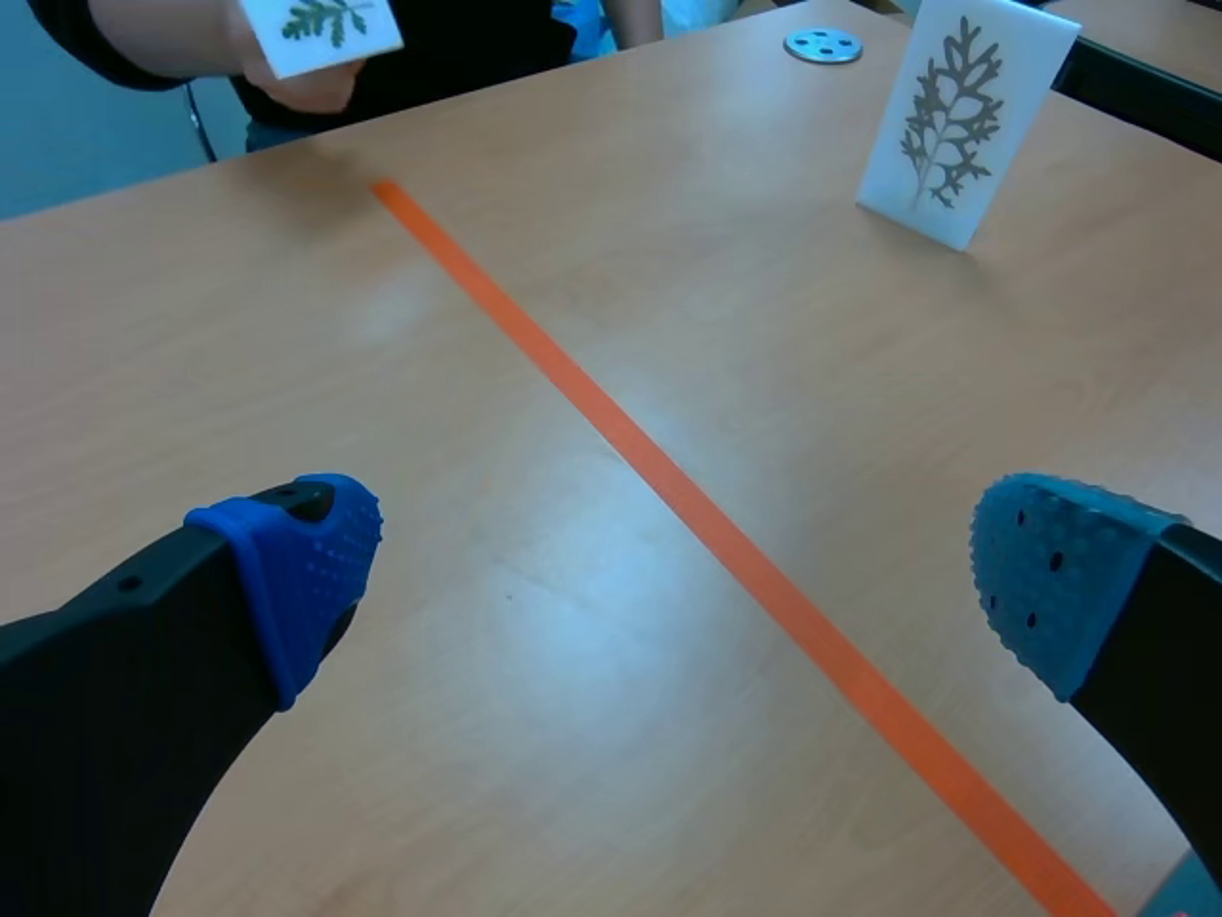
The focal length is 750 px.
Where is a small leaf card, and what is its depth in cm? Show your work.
Location: (982, 62)
Endpoints: (898, 81), (1022, 139)
Apparent size = sqrt((1022 - 898)^2 + (139 - 81)^2) = 137 px
Actual size: about 8.9 cm
Depth = focal length * actual size / apparent size = 750 * 8.9 / 137 = 48.7 cm
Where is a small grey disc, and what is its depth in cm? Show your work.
Location: (821, 46)
Endpoints: (785, 44), (862, 44)
Apparent size = 862 - 785 = 77 px
Actual size: about 7.7 cm
Depth = focal length * actual size / apparent size = 750 * 7.7 / 77 = 75.0 cm
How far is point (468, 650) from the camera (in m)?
0.326
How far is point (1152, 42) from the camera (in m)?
0.770
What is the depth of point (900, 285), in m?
0.499
